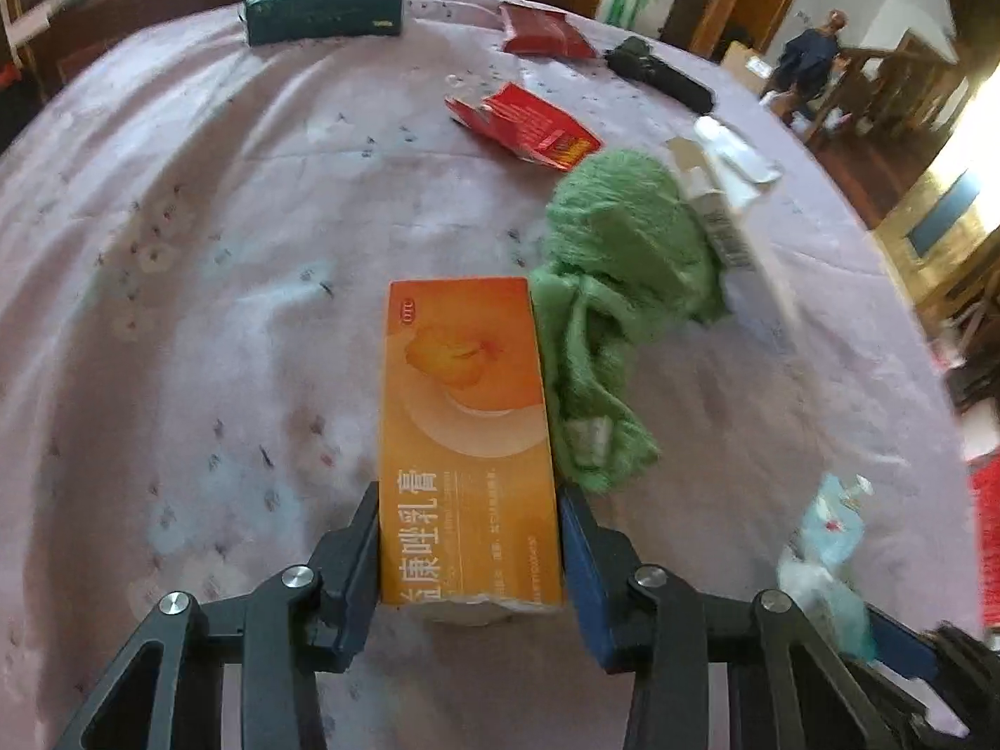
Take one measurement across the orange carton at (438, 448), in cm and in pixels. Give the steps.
Real size ≈ 4.6 cm
Edge pixels: (378, 452), (549, 441)
Size in pixels = √((549 − 378)² + (452 − 441)²) = 171 px
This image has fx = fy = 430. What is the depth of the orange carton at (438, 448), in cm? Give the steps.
Depth = focal length × real size / size in pixels = 430 × 4.6 / 171 = 11.6 cm
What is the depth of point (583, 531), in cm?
9.4
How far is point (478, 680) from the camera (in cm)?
10.7
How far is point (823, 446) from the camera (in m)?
0.16
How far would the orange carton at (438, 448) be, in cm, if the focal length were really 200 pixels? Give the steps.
Depth = focal length × real size / size in pixels = 200 × 4.6 / 171 = 5.4 cm
